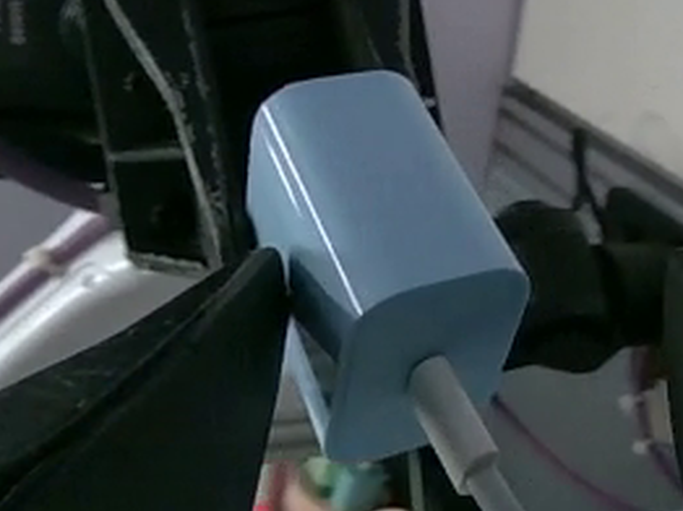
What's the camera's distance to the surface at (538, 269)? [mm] 541 mm
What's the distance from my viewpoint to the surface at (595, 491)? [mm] 736 mm
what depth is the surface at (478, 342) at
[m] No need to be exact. 0.14 m
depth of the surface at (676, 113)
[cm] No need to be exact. 63 cm
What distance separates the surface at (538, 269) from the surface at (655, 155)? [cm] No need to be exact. 17 cm
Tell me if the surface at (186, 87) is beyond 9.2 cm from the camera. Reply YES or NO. YES
